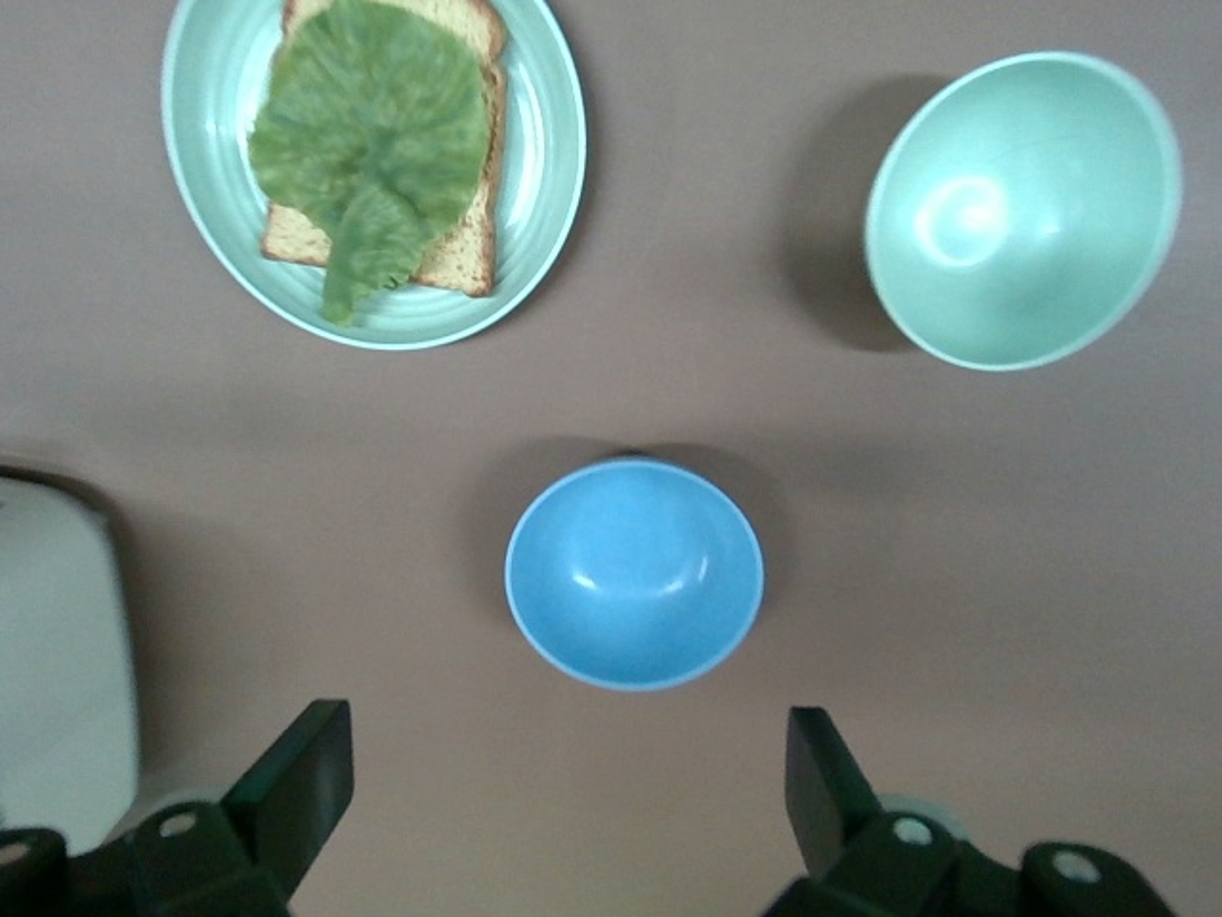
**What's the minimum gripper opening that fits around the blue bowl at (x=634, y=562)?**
5.4 in

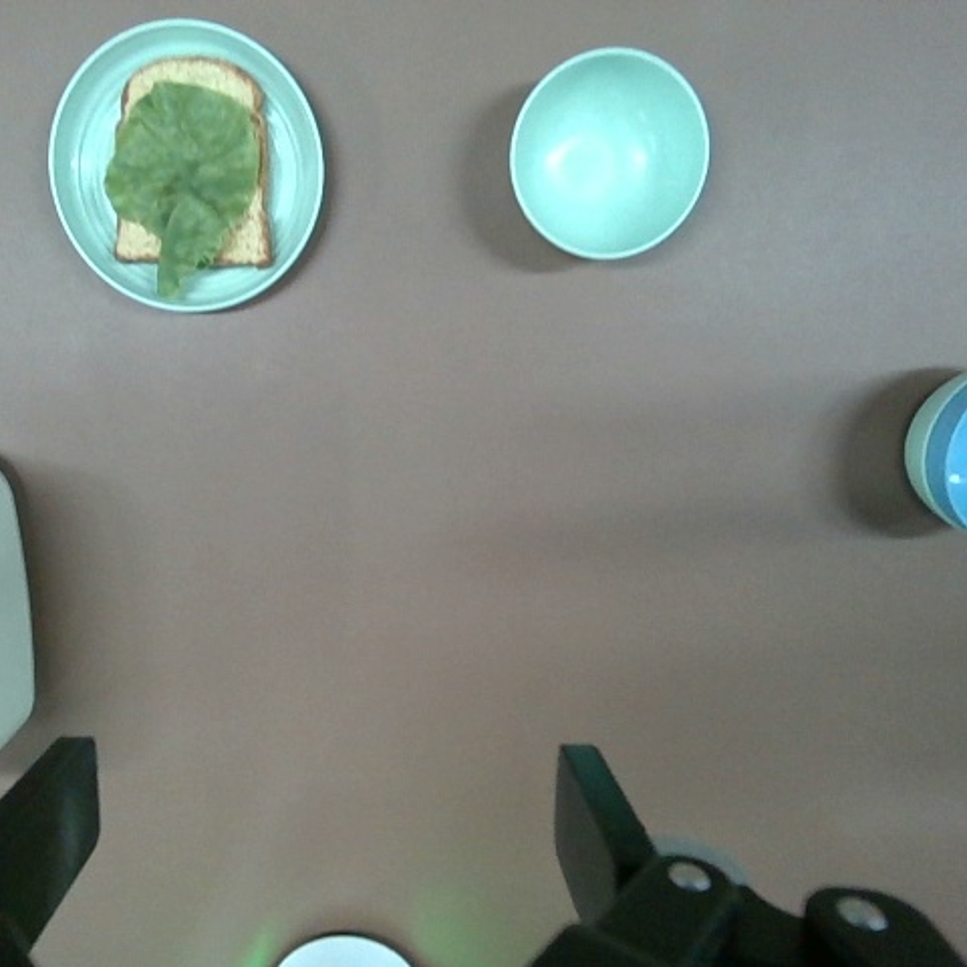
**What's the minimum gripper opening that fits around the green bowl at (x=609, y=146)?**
5.3 in

